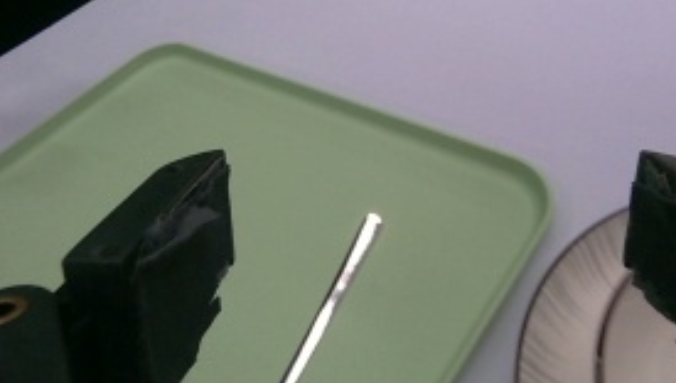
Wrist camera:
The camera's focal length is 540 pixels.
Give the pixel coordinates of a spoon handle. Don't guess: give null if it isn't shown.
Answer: [338, 288]
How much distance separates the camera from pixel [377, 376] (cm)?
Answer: 24.3 cm
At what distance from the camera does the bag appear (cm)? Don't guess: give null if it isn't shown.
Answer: null
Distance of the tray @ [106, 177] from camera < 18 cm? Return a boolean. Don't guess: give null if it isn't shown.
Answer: false
